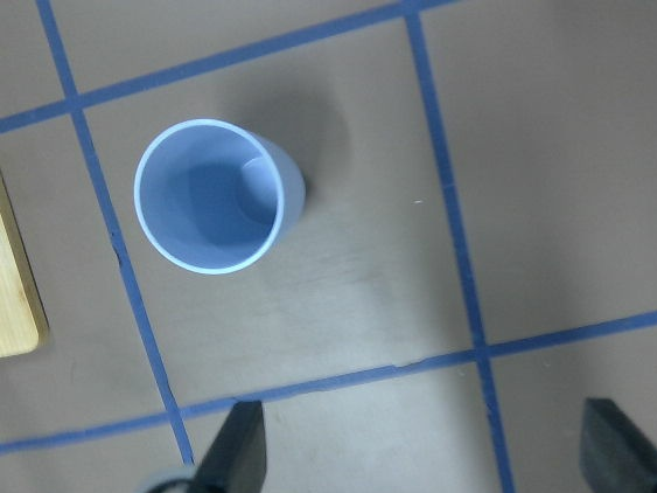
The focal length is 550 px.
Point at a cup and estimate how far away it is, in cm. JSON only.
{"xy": [218, 193], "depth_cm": 36.6}
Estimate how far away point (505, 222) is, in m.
0.374
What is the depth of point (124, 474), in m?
0.439
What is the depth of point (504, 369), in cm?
39.5
